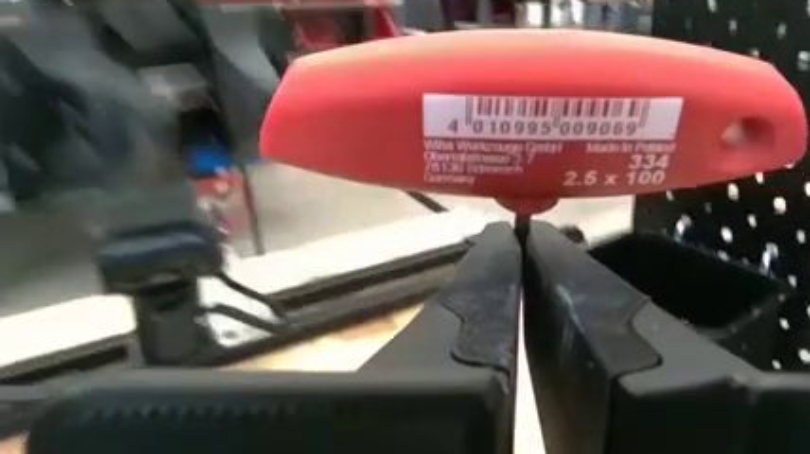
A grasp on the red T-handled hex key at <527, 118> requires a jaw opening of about 2.7 cm.
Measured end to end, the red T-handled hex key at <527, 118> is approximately 7.7 cm.
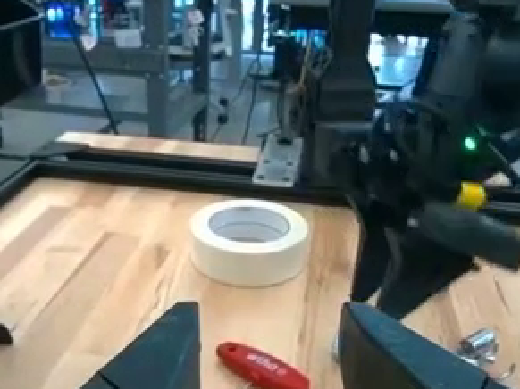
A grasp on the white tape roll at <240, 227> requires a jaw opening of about 10.9 cm.
